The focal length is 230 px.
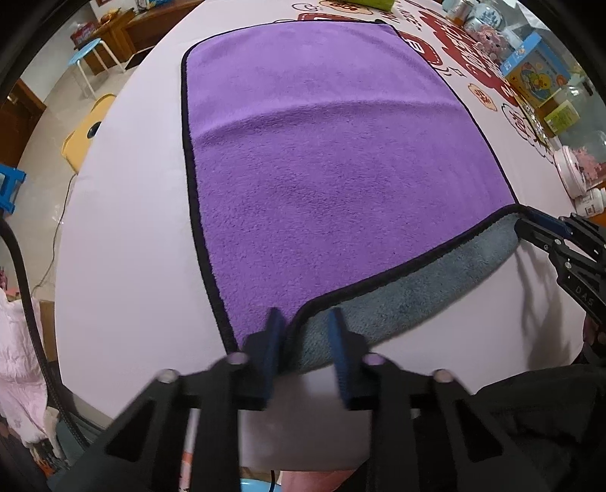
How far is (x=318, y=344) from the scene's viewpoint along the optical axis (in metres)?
0.13

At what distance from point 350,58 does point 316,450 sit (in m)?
0.34

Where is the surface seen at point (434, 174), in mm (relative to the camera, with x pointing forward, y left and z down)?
(156, -106, -65)

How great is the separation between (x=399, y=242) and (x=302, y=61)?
0.19 metres

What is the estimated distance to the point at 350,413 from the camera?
0.415 feet

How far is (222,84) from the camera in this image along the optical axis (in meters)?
0.15

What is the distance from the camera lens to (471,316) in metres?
0.14

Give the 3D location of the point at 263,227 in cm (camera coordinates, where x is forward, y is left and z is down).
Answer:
(13.7, 2.2, -1.7)

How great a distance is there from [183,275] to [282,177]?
8.8 cm

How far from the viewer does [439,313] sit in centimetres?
14.2

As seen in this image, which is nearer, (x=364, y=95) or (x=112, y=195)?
(x=112, y=195)

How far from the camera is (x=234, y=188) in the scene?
0.14 meters

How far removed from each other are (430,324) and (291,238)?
0.371 ft

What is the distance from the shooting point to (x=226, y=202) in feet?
0.45

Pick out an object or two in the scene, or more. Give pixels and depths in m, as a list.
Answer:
- pink tablecloth (125, 227): 0.132 m
- purple towel (322, 151): 0.149 m
- grey underside (409, 299): 0.131 m

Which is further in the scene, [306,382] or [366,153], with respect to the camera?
[366,153]

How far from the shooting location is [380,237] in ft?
0.47
